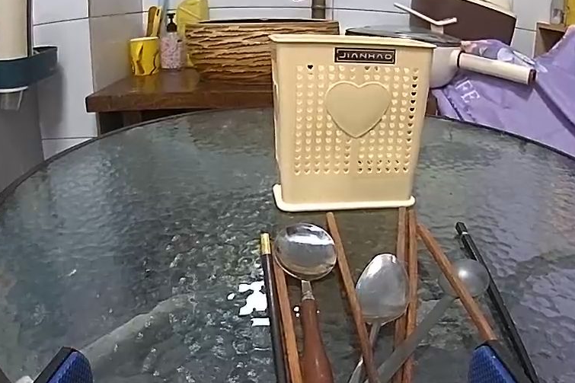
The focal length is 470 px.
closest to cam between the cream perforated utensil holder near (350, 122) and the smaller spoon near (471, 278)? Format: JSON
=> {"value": "smaller spoon"}
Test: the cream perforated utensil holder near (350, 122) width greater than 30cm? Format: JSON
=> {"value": false}
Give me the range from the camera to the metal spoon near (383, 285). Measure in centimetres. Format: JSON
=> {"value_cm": 29.2}
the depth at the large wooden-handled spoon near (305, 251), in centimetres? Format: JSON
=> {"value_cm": 32.9}
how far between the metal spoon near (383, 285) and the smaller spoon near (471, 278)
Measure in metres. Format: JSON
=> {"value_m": 0.071}
